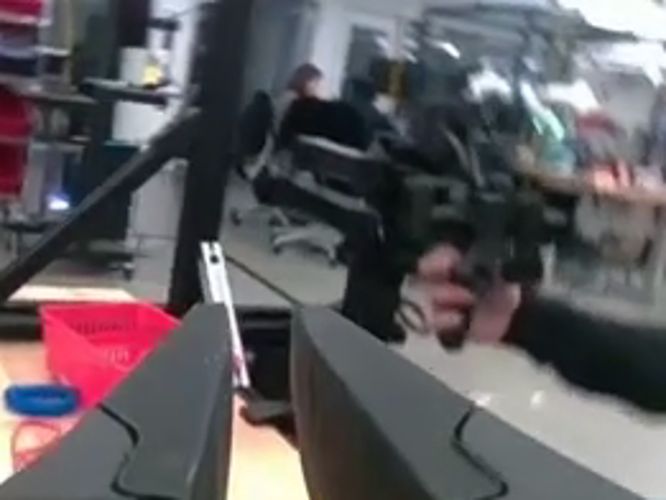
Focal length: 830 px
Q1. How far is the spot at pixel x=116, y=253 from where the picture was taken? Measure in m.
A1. 3.64 metres

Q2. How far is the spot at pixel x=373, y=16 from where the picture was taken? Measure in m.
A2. 5.04 metres

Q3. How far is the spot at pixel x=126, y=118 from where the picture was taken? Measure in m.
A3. 3.83 metres

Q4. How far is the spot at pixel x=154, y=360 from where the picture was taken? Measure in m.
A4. 0.09 metres

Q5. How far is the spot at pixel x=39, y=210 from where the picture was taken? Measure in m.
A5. 3.75 metres

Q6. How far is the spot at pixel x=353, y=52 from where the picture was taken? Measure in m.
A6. 5.07 metres

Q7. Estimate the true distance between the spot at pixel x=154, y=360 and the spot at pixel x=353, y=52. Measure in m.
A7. 5.14 metres

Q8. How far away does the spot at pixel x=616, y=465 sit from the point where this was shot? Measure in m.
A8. 2.86 metres

